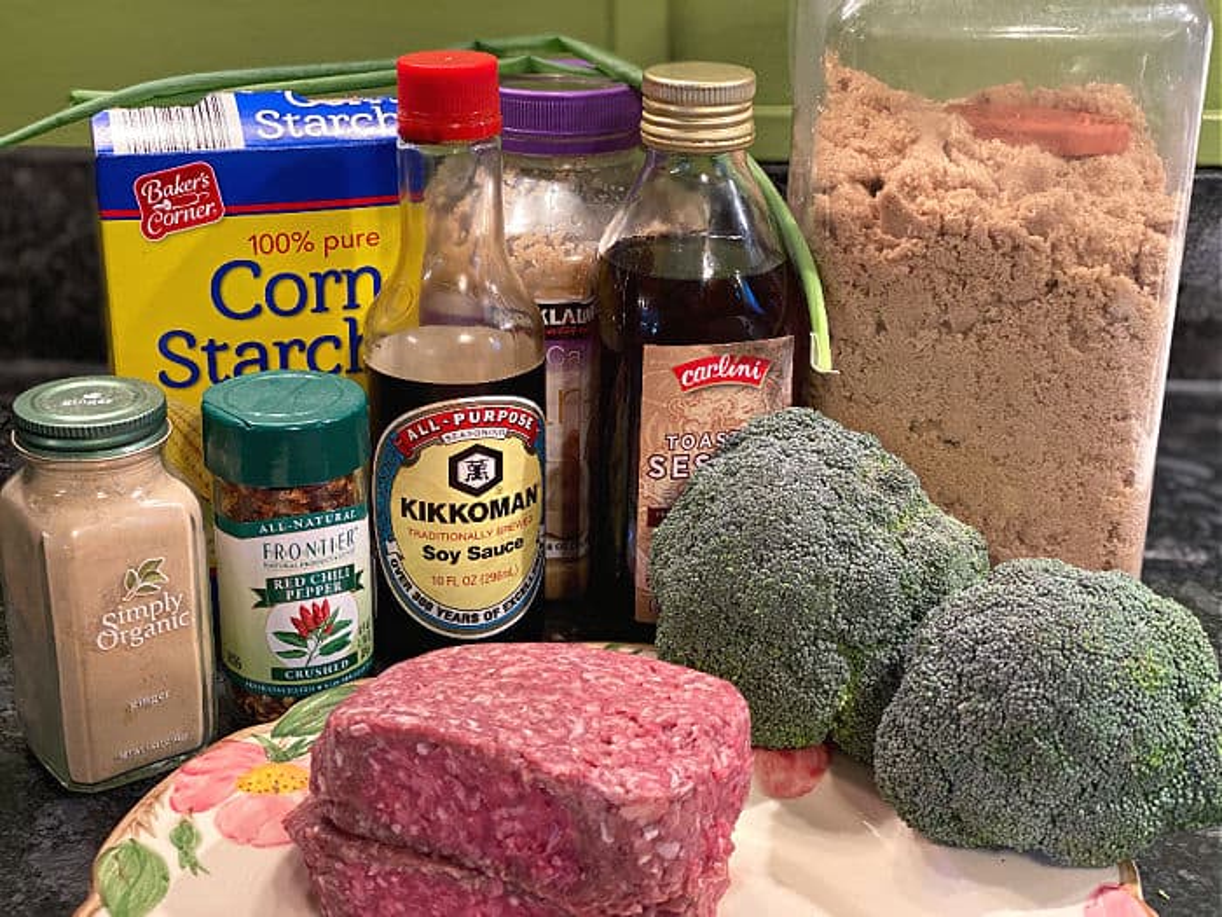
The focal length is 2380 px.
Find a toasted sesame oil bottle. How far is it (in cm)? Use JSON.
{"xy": [686, 320], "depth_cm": 76.9}
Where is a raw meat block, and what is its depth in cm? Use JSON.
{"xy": [545, 769], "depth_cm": 64.8}
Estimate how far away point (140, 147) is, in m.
0.75
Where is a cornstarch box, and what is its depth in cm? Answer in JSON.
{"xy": [243, 236], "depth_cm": 77.1}
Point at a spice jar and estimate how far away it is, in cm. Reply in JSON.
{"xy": [559, 268], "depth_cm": 79.5}
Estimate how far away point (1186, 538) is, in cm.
91.6
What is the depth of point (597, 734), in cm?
66.4
